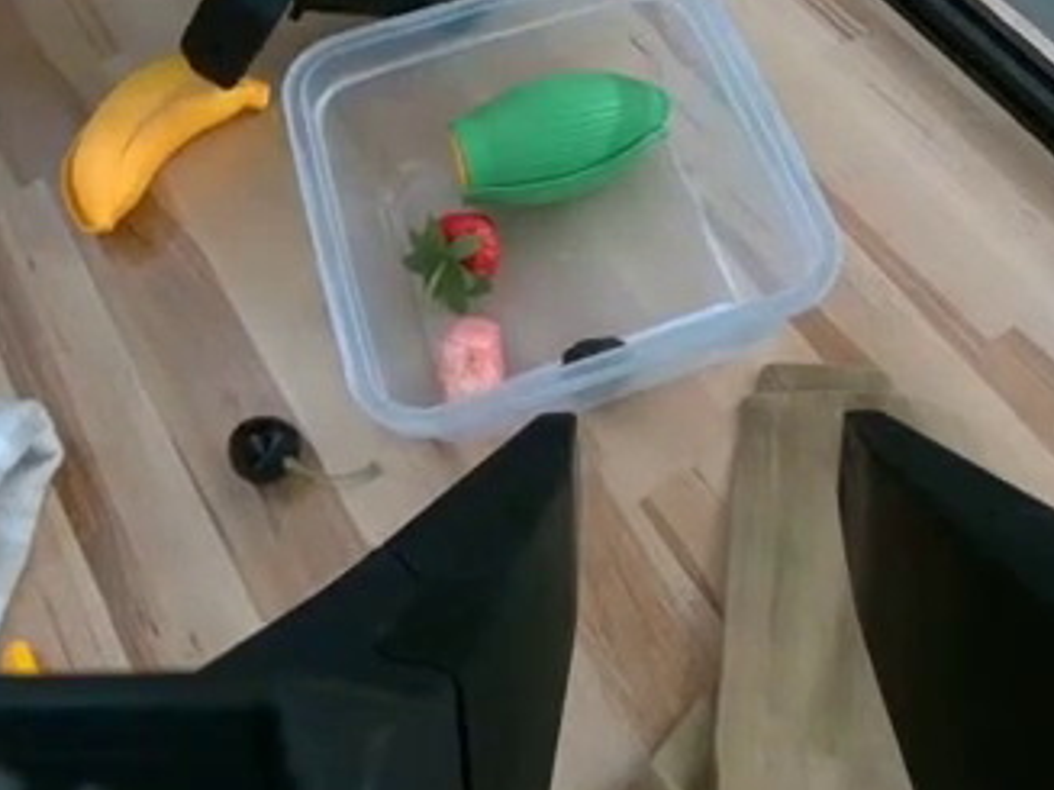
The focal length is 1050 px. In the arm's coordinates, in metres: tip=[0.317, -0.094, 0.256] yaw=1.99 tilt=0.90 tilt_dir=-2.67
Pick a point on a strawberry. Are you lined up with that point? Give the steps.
Strawberry: pixel (459, 249)
Going straight down, the gripper lands at: (706, 754)
Error right in the image ≈ -0.086 m
Error up in the image ≈ 0.170 m
Image right, in the arm's axes = (cos(yaw), sin(yaw)) = (cos(1.99), sin(1.99)) = (-0.407, 0.913)
Image up, in the arm's axes = (-sin(yaw), cos(yaw)) = (-0.913, -0.407)
Move = error right × image right + error up × image up = -0.086 × (-0.407, 0.913) + 0.170 × (-0.913, -0.407) = (-0.120, -0.148) m
Target = tip + move = (0.317, -0.094) + (-0.120, -0.148) = (0.197, -0.242) m
Distance to move = √((-0.120)² + (-0.148)²) = 0.191 m
Lined up (within 0.02 m)? 0.191 ≥ 0.02, so no
